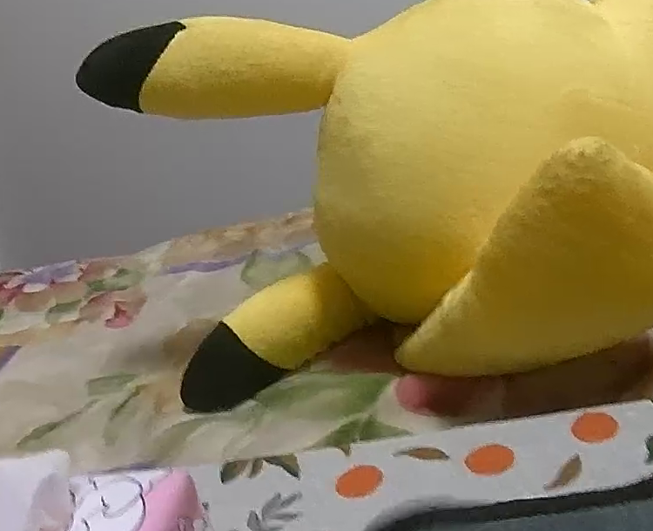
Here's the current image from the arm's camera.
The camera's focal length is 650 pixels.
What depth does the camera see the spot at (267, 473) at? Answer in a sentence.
I'd estimate 0.291 meters.
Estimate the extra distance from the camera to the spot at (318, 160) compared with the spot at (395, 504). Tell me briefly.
Roughly 0.133 meters.
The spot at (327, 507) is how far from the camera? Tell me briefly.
Somewhere near 0.257 meters.
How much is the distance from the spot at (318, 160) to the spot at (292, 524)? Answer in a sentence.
I get 0.210 meters.
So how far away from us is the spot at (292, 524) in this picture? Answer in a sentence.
That's 0.254 meters.
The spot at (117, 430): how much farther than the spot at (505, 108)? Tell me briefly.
Around 0.100 meters, I think.
